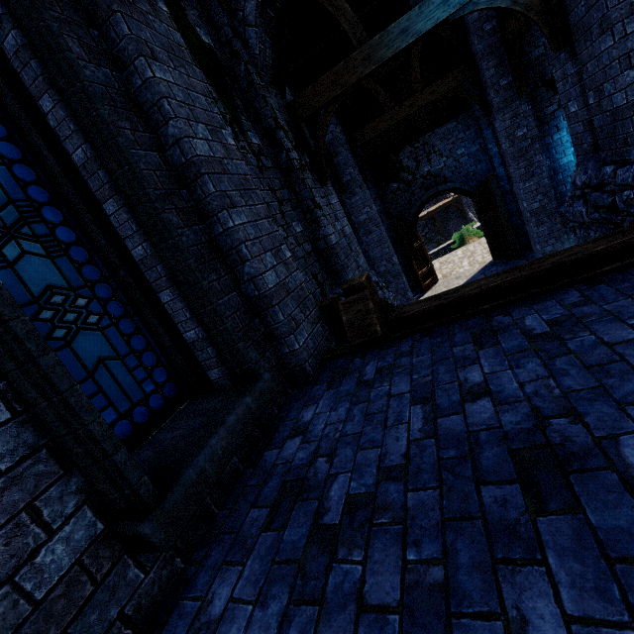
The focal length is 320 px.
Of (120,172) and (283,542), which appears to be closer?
(283,542)

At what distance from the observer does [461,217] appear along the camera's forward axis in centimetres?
3662

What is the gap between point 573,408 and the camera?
175cm

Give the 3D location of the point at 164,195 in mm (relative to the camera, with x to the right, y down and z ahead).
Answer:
(-1417, -1130, 2953)

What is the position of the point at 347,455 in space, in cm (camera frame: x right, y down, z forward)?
(22, 98, 226)

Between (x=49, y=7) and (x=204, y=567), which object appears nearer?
(x=204, y=567)

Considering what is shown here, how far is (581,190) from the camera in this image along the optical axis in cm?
559

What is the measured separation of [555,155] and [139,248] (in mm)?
12151

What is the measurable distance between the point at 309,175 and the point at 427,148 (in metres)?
9.48

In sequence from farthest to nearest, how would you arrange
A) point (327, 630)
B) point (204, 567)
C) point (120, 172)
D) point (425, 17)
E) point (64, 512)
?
point (425, 17) → point (120, 172) → point (204, 567) → point (64, 512) → point (327, 630)

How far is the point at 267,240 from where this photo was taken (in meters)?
3.80

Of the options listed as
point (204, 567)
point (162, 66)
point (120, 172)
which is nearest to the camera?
point (204, 567)

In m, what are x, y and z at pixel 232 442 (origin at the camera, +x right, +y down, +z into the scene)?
(-0.61, 0.90, 2.27)

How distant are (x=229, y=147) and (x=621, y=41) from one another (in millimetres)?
5081

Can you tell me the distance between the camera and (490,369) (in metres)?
2.38

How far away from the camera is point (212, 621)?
1.60 meters

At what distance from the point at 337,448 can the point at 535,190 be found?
11.3 meters

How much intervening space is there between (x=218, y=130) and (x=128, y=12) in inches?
45.3

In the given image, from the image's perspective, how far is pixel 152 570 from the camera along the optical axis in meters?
1.84

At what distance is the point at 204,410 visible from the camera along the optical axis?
2605 millimetres

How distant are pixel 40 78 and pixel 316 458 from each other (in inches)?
133

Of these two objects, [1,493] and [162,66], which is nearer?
[1,493]

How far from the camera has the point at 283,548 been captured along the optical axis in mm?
1795
